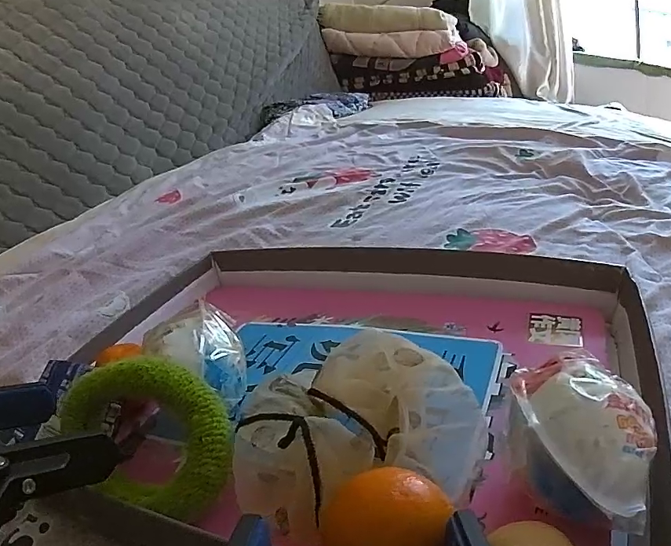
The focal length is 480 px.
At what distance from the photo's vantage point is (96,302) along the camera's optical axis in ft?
1.269

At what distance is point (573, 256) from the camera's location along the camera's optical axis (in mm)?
356

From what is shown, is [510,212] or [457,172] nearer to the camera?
[510,212]

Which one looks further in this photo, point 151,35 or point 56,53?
point 151,35

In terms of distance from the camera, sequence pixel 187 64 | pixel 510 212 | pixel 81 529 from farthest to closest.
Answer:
pixel 187 64 → pixel 510 212 → pixel 81 529

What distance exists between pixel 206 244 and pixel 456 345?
0.946 ft

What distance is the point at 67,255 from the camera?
21.12 inches

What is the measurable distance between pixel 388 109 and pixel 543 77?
1.289m

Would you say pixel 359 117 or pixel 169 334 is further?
pixel 359 117

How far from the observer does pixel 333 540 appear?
4.43 inches

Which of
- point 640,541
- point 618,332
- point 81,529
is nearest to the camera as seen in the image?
point 640,541

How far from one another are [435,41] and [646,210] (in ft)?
4.962

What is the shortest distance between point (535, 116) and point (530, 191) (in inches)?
30.11

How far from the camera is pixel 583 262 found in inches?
10.52

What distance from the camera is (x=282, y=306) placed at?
330 mm

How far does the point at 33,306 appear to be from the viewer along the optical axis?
41.2 cm

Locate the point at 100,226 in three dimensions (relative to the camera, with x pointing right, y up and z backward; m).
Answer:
(-0.320, 0.080, -0.613)

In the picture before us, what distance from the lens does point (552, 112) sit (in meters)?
1.211

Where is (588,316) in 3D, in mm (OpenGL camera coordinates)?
(148, -19, -256)

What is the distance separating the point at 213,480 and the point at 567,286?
228mm

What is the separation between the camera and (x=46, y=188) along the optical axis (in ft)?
2.538

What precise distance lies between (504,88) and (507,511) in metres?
2.287

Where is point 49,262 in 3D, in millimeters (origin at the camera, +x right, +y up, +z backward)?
(-354, 35, -530)
